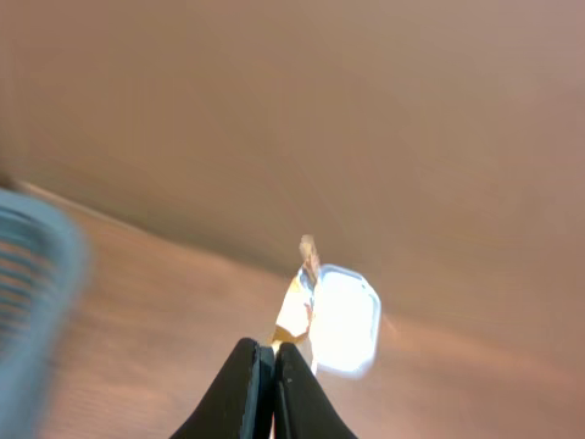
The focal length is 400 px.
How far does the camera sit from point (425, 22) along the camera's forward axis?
0.444 m

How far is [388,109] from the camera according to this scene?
19.92 inches

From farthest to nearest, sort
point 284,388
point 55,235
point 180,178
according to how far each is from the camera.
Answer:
point 180,178 > point 55,235 > point 284,388

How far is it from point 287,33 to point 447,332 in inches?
23.27

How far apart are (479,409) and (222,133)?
23.98 inches

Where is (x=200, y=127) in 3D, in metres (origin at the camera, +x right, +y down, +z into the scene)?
(-0.133, -0.133, 0.563)

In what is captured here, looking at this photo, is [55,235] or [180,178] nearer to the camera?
[55,235]

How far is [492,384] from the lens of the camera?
28.32 inches

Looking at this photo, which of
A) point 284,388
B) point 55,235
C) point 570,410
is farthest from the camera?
point 570,410

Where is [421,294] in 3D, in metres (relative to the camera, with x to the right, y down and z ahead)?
(0.220, 0.129, 0.698)

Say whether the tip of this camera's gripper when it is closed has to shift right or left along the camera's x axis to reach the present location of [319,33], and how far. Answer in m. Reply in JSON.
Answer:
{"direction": "right", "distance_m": 0.039}

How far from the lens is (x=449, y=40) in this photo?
1.481 feet

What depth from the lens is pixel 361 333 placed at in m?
0.608

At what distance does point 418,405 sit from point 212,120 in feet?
1.776

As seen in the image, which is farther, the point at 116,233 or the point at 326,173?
the point at 116,233

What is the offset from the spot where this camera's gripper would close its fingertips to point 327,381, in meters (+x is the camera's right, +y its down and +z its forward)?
(0.060, 0.215, 0.518)

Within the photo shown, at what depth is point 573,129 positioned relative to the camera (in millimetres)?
490

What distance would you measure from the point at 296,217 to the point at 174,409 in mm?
324

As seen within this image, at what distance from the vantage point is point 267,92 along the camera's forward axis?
51.4 centimetres

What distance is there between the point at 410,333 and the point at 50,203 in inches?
27.30

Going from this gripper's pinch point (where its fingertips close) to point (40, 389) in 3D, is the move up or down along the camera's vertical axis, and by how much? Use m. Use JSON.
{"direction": "down", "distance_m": 0.177}

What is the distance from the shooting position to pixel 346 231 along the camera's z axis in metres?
0.635

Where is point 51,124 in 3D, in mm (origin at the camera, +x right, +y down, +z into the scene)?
(-385, -151, 603)

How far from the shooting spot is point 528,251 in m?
0.608

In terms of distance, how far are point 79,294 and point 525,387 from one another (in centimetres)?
78.5

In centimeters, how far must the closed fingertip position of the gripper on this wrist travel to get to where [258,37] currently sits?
45.9

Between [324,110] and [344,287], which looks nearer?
[324,110]
